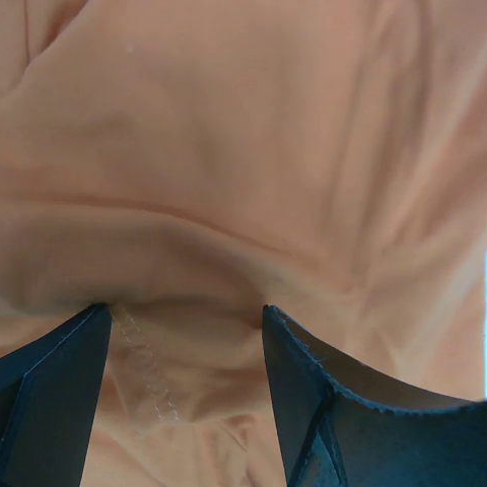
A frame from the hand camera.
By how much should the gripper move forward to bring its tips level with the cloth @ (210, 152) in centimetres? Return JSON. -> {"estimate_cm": 3.8}
